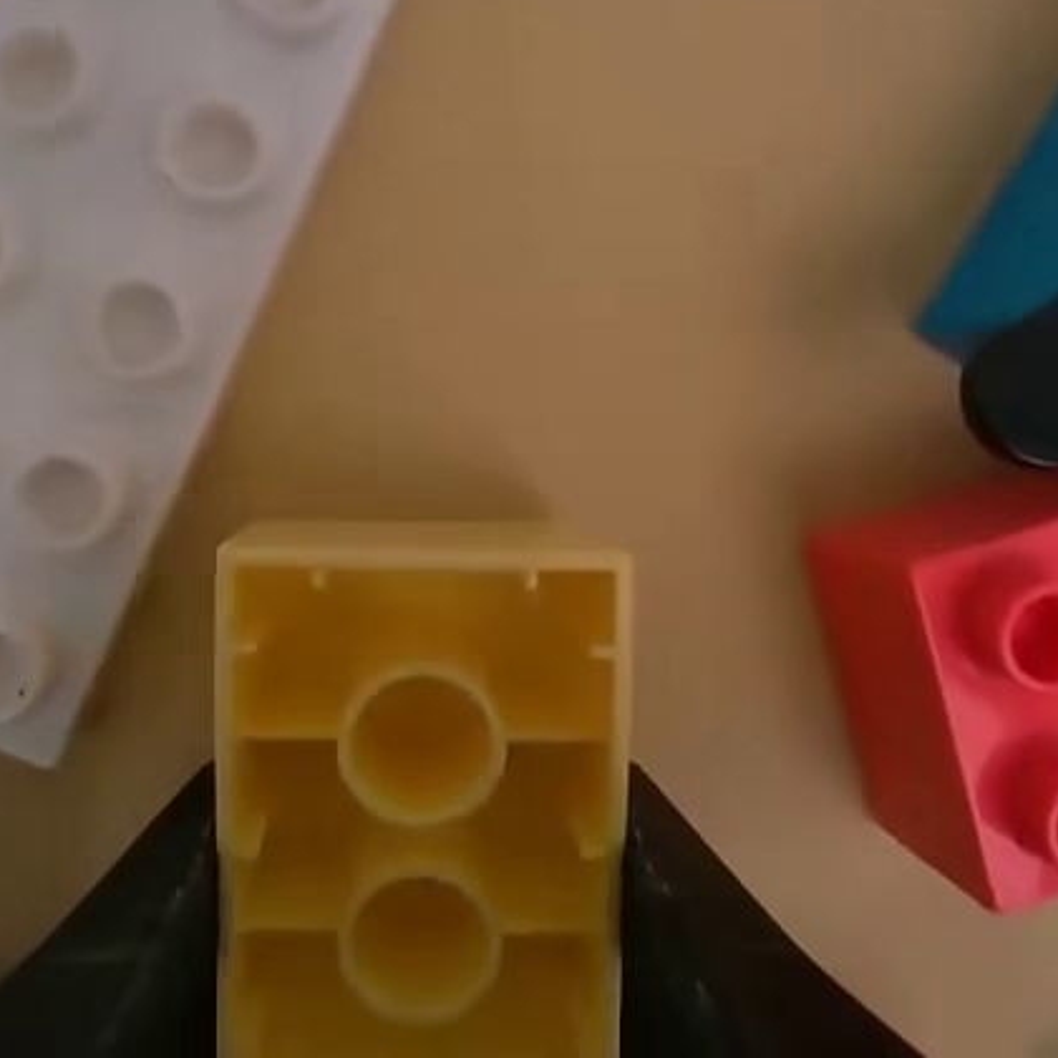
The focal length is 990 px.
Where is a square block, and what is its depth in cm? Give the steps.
Location: (424, 678)
Edges: (220, 790), (625, 790)
Span in the image = 625 − 220 = 405 px
Actual span ≈ 3.2 cm
Distance = focal length × actual span ÷ span in the image = 990 × 3.2 ÷ 405 = 7.8 cm
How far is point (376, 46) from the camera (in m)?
0.10
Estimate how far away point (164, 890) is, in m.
0.07
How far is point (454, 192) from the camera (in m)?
0.10
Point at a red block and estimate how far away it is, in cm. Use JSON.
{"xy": [1001, 615], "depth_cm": 7.9}
